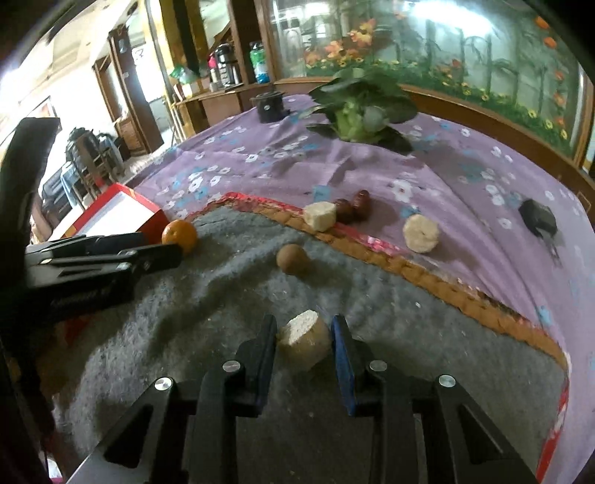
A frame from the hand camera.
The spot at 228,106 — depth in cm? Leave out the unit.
120.7
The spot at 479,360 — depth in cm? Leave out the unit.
10.3
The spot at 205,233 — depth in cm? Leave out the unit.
19.9
